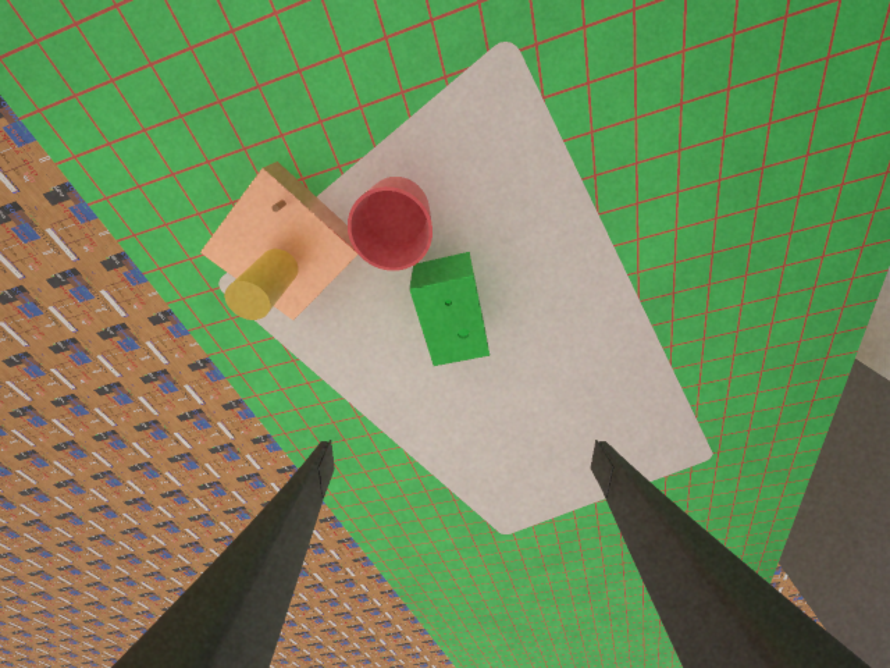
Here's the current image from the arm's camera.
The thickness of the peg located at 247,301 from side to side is 2.4 centimetres.
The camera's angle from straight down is 33°.
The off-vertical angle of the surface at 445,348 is 90°.
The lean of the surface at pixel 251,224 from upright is 90°.
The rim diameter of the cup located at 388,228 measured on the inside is 4.5 centimetres.
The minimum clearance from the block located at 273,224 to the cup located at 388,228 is 1.0 centimetres.
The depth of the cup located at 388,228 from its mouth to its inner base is 3.7 centimetres.
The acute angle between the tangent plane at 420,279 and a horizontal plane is 90°.
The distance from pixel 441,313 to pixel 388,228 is 6.7 centimetres.
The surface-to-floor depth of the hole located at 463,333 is 0.4 centimetres.
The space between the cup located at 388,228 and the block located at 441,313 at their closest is 1.5 centimetres.
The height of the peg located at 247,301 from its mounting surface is 4.9 centimetres.
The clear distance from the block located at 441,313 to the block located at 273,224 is 3.7 centimetres.
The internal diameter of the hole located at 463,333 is 0.8 centimetres.
